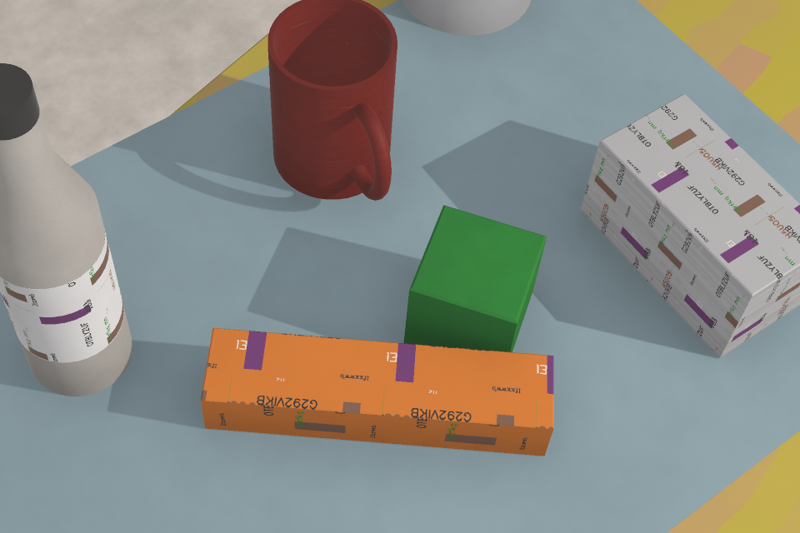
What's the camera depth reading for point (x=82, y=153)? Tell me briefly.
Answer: The camera sees point (x=82, y=153) at a depth of 161.4 cm.
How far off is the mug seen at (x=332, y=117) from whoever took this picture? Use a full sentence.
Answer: The mug seen at (x=332, y=117) lies at roughly 75.4 cm from the camera.
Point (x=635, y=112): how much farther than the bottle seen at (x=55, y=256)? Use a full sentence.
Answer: Point (x=635, y=112) is more remote from the camera than the bottle seen at (x=55, y=256) by 25.3 cm.
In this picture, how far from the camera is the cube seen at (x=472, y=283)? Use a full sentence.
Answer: Seen from the camera, the cube seen at (x=472, y=283) lies at a depth of 71.8 cm.
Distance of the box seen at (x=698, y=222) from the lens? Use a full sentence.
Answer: As far as I can tell, the box seen at (x=698, y=222) is 73.8 cm from the camera.
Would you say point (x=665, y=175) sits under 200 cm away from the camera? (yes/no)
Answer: Yes.
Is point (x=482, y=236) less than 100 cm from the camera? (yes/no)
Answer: Yes.
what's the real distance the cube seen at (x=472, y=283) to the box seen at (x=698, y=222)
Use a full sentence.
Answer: The distance separating the cube seen at (x=472, y=283) and the box seen at (x=698, y=222) is roughly 13.7 cm.
